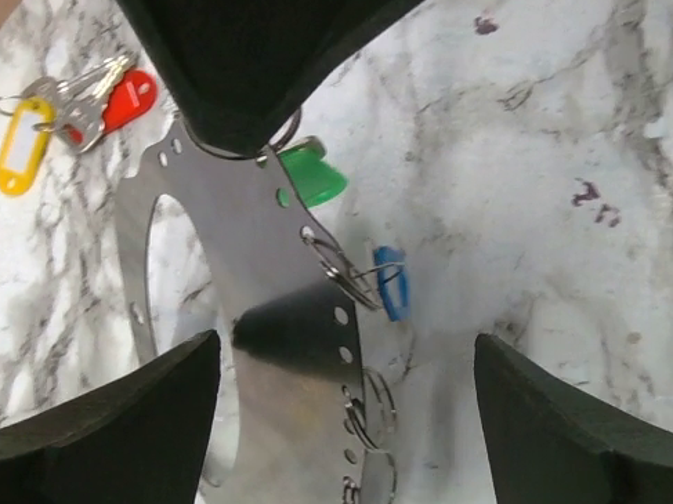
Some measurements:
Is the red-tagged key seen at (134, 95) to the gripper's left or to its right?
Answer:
left
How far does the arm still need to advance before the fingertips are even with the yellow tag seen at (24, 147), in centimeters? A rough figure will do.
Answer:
approx. 13 centimeters
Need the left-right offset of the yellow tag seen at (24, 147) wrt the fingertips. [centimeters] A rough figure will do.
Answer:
16 centimeters to the left
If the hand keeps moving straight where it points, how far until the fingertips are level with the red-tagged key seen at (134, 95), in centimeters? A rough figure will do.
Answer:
approx. 14 centimeters
